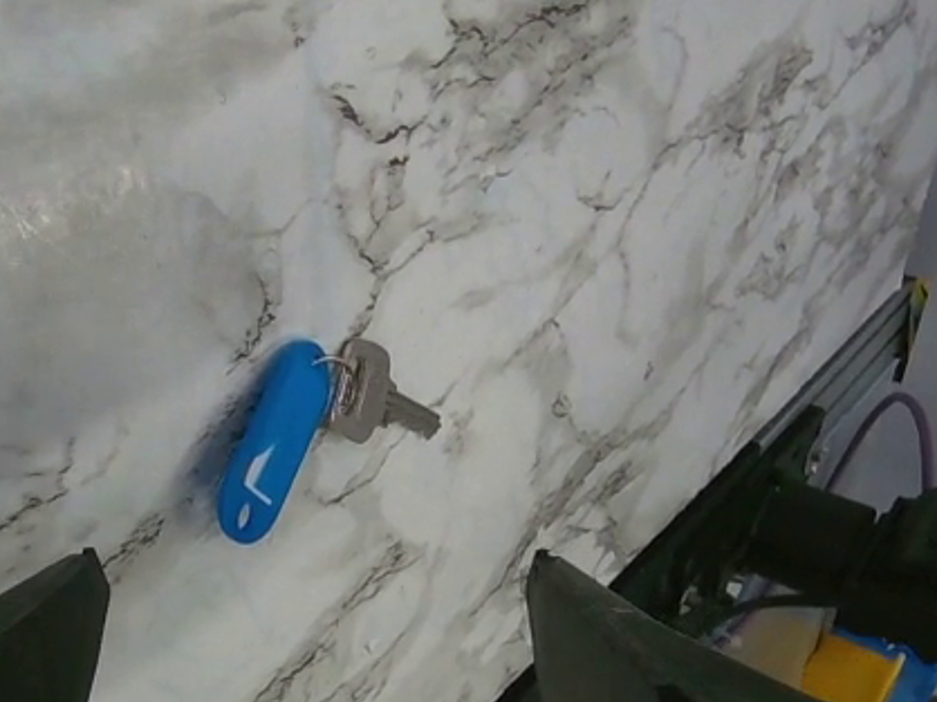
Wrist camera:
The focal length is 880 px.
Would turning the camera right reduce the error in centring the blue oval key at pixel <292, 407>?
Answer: no
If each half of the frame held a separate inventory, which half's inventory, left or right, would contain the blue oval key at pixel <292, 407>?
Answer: left
